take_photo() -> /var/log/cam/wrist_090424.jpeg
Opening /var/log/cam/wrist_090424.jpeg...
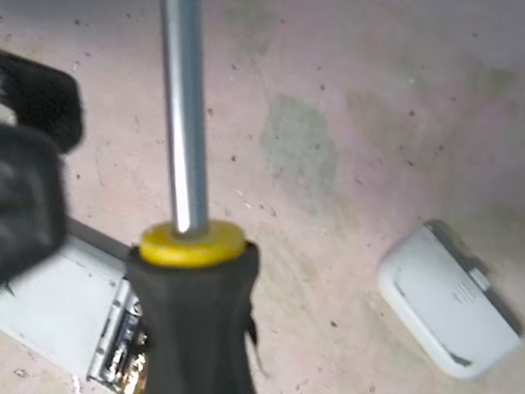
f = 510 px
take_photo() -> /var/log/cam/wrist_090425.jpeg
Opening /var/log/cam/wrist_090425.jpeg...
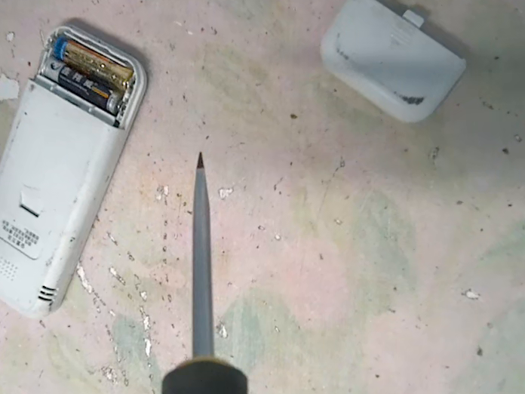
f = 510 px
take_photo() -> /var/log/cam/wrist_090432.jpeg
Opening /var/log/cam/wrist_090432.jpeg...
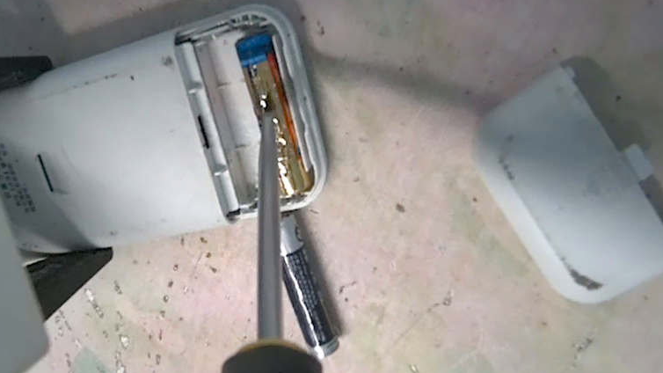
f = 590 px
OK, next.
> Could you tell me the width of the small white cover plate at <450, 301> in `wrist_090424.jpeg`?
Best guess: 0.035 m.
